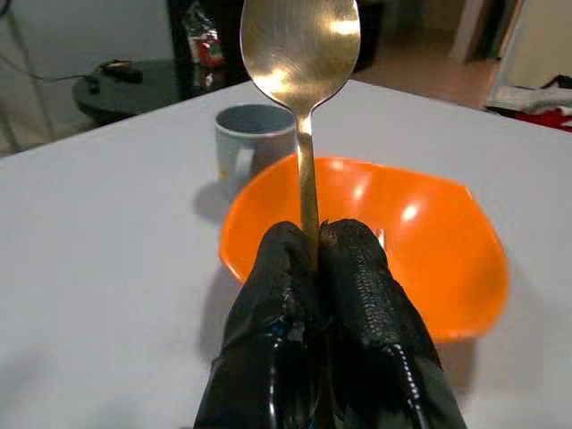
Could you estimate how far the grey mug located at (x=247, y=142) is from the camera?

29.9 cm.

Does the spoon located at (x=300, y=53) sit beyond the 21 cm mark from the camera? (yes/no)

No.

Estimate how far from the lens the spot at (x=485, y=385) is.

21.7 cm.

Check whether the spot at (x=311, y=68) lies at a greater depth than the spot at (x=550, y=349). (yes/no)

No.

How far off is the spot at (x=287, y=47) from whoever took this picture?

12.4 cm.

